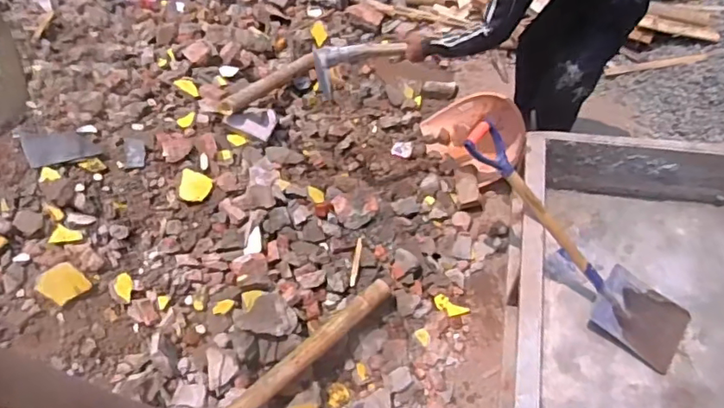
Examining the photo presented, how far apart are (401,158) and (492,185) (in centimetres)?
37.3

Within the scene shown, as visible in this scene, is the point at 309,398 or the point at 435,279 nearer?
the point at 309,398

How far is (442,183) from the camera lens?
2.083 metres

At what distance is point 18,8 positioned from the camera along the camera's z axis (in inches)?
82.67

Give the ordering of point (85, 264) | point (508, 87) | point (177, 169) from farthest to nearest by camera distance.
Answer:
1. point (508, 87)
2. point (177, 169)
3. point (85, 264)

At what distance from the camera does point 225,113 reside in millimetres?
1868

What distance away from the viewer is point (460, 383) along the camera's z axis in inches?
68.39

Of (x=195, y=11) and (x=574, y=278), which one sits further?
(x=195, y=11)

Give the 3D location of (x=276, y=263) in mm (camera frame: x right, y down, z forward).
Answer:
(-272, 189, 1729)

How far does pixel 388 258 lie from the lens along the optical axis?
1.836 metres

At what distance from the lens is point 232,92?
198.5cm

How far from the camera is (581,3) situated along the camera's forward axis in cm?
158.0

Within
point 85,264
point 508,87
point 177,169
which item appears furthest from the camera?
point 508,87

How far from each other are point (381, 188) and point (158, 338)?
0.952 meters

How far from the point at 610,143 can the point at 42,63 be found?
1914mm

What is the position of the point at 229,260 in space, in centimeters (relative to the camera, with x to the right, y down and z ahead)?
(-41.2, 17.6, 168.0)

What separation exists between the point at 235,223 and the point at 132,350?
18.53 inches

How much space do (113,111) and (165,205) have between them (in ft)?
1.221

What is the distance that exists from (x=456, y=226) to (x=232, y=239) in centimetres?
82.7

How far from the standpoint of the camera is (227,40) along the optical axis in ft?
7.212

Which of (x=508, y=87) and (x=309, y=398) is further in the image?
(x=508, y=87)

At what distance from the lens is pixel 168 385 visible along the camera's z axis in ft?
4.882

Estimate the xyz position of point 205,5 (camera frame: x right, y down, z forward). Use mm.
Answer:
(-690, -872, 2381)
